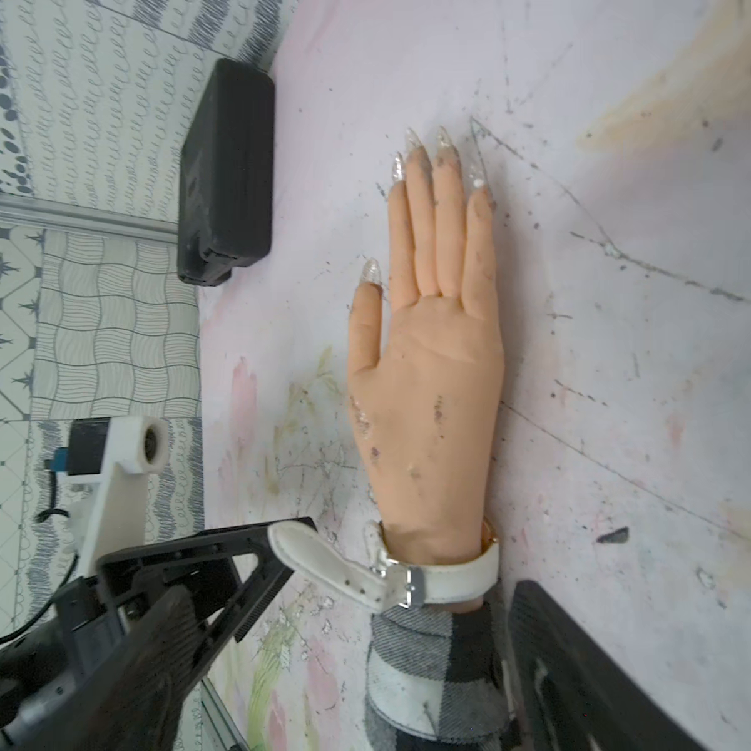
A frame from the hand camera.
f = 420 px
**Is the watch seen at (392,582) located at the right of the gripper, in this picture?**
yes

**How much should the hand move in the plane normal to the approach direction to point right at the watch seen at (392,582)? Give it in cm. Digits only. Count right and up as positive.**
(1.7, -5.8)

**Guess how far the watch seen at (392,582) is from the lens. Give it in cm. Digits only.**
16.6

